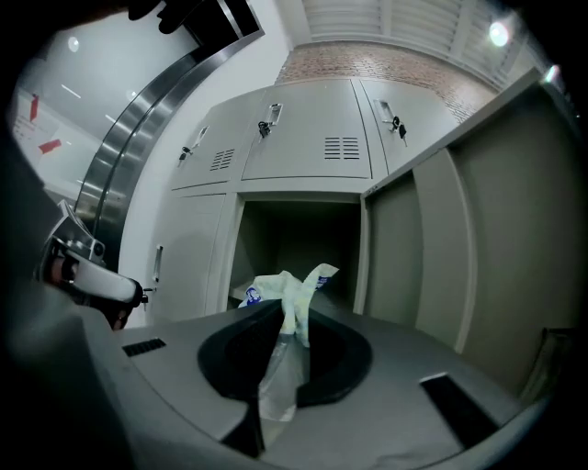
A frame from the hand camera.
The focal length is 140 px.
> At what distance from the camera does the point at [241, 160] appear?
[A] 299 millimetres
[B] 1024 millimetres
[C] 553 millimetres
A
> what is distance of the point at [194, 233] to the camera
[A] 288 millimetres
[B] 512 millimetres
A
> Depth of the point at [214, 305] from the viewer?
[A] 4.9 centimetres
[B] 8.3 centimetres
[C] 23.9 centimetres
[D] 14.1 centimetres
C
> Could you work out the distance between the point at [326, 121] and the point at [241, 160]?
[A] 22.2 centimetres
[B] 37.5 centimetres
A
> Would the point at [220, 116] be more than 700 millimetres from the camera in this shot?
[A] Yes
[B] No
B
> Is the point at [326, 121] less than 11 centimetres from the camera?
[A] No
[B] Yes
A
